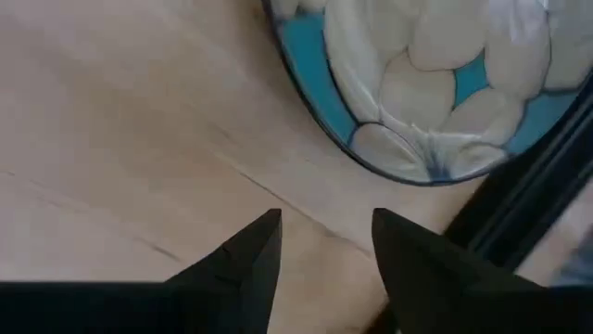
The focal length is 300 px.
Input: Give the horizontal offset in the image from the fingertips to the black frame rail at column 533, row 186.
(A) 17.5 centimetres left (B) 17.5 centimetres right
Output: (B)
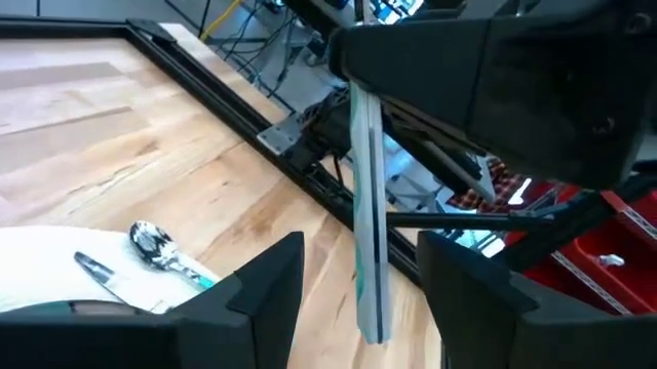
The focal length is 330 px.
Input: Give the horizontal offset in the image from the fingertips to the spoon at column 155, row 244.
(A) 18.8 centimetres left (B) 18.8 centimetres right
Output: (A)
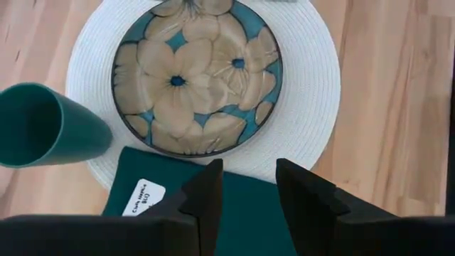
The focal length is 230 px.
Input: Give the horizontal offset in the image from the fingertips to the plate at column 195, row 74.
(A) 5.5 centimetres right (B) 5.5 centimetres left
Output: (B)
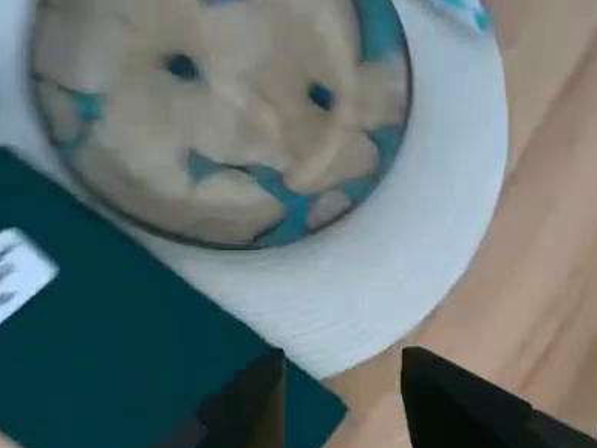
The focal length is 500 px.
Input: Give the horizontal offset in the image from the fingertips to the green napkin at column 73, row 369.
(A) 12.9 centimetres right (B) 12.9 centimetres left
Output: (B)
